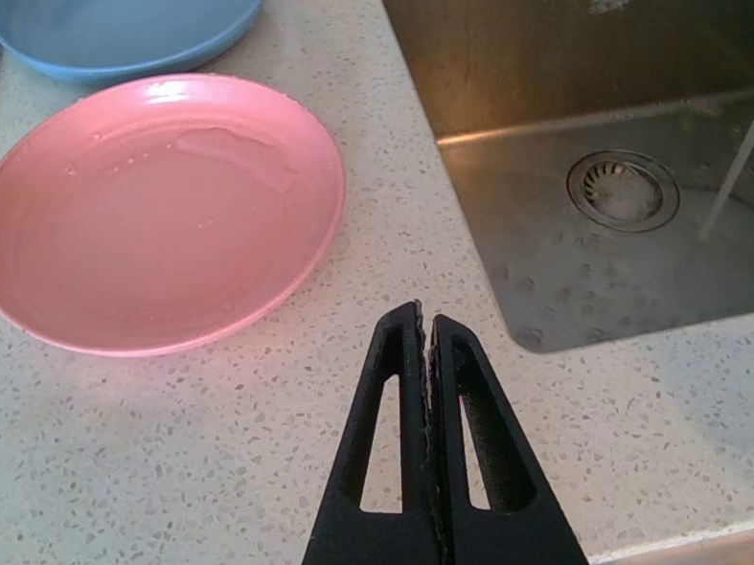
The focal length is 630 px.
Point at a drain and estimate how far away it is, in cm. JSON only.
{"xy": [619, 185], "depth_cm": 67.2}
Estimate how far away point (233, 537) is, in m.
0.265
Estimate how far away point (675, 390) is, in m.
0.288
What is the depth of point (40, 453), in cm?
28.9
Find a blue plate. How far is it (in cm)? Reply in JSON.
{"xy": [91, 41], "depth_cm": 46.2}
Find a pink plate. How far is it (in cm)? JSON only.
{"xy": [154, 223], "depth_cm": 36.3}
